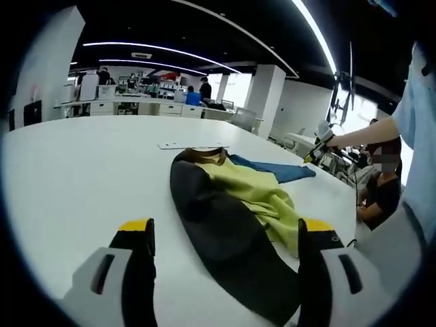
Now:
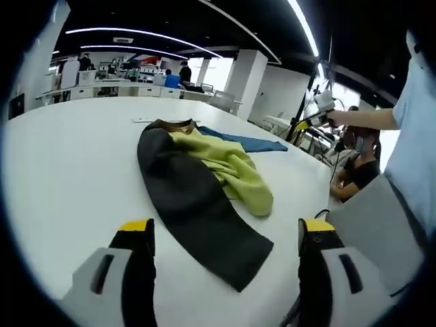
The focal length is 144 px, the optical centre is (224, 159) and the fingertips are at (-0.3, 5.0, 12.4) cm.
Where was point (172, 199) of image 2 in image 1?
[214, 244]
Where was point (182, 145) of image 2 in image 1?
[219, 183]
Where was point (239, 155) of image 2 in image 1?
[279, 195]
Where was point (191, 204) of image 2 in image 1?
[236, 253]
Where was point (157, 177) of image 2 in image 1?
[197, 221]
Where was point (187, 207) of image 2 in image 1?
[232, 255]
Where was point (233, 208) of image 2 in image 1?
[275, 251]
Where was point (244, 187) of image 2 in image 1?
[286, 231]
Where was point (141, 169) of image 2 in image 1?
[177, 208]
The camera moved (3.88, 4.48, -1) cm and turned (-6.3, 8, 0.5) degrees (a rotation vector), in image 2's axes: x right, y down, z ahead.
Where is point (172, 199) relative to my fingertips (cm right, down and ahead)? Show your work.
In image 1: (214, 244)
Lens distortion: too large to triangulate
Depth ≈ 17.5 cm
Right of the camera ≈ -6.9 cm
Down from the camera ≈ 5.2 cm
From the fingertips = (right, down, depth) - fingertips = (-6.9, 5.2, 17.5) - (-0.3, 5.0, 12.4) = (-6.6, 0.2, 5.1) cm
Between the fingers? no
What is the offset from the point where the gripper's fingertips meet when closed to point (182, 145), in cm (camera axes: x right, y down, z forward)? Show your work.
In image 1: (219, 183)
Lens distortion: small
With the camera's turn undone = (219, 183) rotated by (6.3, -8, -0.5) degrees = (199, 167)
Parallax in y = 167 - 145 = 22 px
Pixels from centre = 167 - 159 = 8 px
Depth = (focal length · move down - pixels from centre · move ahead) / parallax = (144 · 4.48 - 8 · (-1)) / 22 = (645.12 - (-8)) / 22 = 653.12 / 22 = 29.7 cm
Right of the camera ≈ -9.0 cm
Down from the camera ≈ -3.0 cm
From the fingertips = (right, down, depth) - fingertips = (-9.0, -3.0, 29.7) - (-0.3, 5.0, 12.4) = (-8.7, -8.0, 17.3) cm
Between the fingers? no
